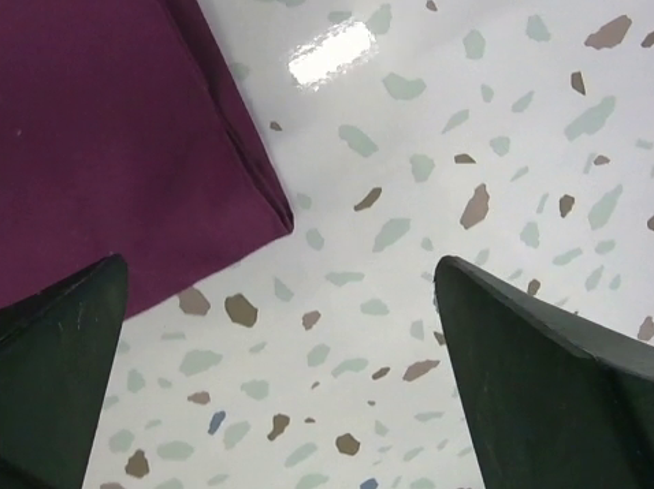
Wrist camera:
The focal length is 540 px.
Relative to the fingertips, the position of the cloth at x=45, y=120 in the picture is higher.
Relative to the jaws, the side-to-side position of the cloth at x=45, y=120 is 8.1 centimetres left.
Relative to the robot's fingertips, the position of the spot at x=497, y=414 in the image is lower.
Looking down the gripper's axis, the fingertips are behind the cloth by 5.8 centimetres.
